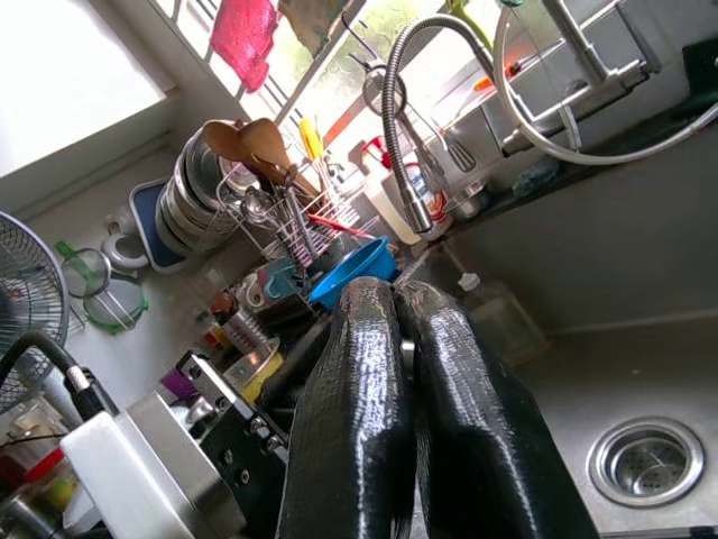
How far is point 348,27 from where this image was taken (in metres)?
0.687

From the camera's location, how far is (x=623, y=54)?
1.457 feet

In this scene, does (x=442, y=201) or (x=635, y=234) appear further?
(x=442, y=201)

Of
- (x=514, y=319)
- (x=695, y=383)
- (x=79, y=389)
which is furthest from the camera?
(x=514, y=319)

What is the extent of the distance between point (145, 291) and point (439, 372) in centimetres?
127.0

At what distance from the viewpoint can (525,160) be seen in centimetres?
59.5

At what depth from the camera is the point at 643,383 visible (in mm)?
515

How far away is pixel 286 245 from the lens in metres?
0.819

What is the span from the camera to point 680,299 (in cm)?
53.0

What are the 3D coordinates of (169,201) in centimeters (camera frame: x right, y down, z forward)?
(-43.2, -13.4, 102.4)

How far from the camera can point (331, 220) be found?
84.6 cm

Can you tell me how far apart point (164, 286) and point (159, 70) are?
552 millimetres

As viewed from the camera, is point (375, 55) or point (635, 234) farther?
point (375, 55)

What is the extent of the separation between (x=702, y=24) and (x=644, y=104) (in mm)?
81

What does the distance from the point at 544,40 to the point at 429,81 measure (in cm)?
21.9

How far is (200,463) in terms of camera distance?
0.121 m

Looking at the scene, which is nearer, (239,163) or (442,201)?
(442,201)

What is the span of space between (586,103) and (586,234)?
167 mm

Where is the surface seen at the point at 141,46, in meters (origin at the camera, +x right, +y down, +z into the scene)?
(-0.512, -0.505, 1.055)

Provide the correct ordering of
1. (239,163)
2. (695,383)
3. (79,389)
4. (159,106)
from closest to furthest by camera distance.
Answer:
(79,389) → (695,383) → (239,163) → (159,106)

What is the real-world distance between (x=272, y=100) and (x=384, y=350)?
3.333 ft

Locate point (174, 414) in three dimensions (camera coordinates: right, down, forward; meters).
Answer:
(-0.054, 0.046, 0.130)

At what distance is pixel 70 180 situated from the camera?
107.1 centimetres
